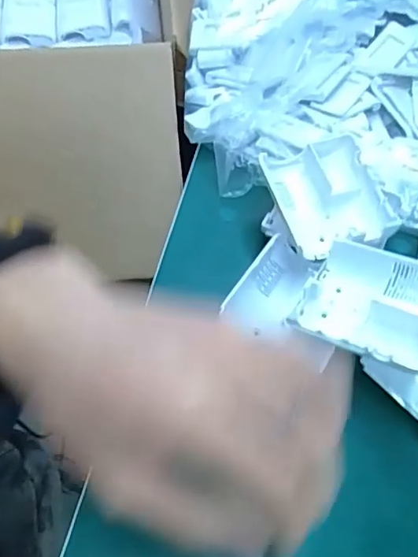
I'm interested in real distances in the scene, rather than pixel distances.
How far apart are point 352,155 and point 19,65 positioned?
0.260 m

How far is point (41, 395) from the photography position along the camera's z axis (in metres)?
0.198

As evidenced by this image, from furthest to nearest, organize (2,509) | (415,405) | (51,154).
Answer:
1. (51,154)
2. (2,509)
3. (415,405)

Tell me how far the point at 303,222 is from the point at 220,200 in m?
0.065

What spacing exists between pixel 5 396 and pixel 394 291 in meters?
0.224

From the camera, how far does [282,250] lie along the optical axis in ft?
1.097

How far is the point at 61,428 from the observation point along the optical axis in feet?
0.634

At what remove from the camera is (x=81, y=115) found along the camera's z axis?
414 mm

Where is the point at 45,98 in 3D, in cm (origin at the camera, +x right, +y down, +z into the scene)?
(-12.7, -13.6, 41.0)

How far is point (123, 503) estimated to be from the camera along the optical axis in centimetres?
18.0

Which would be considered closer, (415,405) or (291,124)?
(415,405)

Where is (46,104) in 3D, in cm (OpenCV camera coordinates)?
(-12.7, -13.2, 41.1)

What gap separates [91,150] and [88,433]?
28.6 centimetres

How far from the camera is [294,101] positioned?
1.281ft

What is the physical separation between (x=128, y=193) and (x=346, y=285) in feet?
0.666

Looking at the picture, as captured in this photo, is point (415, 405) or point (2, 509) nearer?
point (415, 405)

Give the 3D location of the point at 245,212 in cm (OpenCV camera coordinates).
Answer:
(2.6, -4.5, 36.8)

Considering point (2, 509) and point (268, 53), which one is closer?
point (2, 509)

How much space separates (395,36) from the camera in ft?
1.490

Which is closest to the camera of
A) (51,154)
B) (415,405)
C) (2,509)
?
(415,405)

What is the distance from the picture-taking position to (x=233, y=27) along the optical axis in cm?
42.9

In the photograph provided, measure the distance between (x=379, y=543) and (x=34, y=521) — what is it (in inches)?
9.71

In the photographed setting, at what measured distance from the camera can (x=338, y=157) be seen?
35.8 centimetres
